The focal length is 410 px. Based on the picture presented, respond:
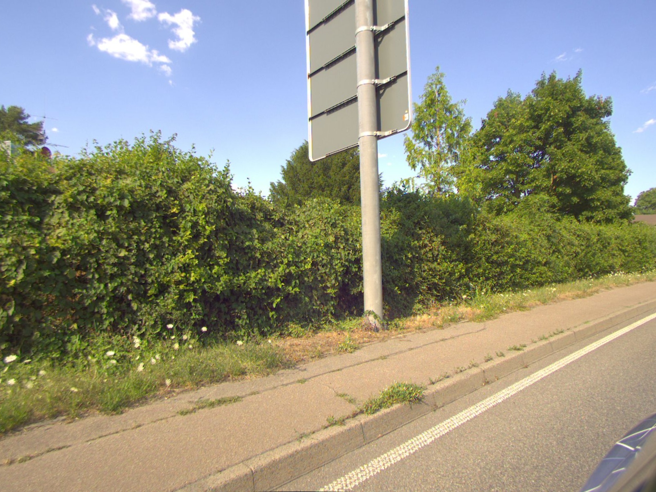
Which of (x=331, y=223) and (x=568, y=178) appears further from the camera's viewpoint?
(x=568, y=178)

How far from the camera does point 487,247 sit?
10007 millimetres

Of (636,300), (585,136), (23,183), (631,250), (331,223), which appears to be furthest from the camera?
(585,136)

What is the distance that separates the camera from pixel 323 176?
17.5 meters

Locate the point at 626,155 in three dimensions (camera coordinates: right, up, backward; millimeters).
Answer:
(20187, 5933, -28920)

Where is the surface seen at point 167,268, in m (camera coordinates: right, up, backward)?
(-1.91, -0.26, -4.72)

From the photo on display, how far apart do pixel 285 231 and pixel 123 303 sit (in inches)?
118

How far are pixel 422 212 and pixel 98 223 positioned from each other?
611 cm

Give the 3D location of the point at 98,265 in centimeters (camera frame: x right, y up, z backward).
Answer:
(-258, -21, -442)

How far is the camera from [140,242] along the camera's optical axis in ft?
15.3

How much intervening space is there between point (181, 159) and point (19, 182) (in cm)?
178

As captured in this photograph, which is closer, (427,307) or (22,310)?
(22,310)

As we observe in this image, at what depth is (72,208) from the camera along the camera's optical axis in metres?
4.44

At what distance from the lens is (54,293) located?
13.2 ft

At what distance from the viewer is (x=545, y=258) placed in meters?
12.8

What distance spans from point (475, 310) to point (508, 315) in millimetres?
617

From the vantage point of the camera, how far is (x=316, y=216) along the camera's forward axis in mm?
7069

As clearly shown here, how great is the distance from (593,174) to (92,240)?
21911 millimetres

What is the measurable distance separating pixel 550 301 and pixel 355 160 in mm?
11029

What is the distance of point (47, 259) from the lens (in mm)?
3995

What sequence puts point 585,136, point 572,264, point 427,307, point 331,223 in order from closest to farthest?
1. point 331,223
2. point 427,307
3. point 572,264
4. point 585,136

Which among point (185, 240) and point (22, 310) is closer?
point (22, 310)

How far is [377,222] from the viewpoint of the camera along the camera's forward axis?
8.04 m
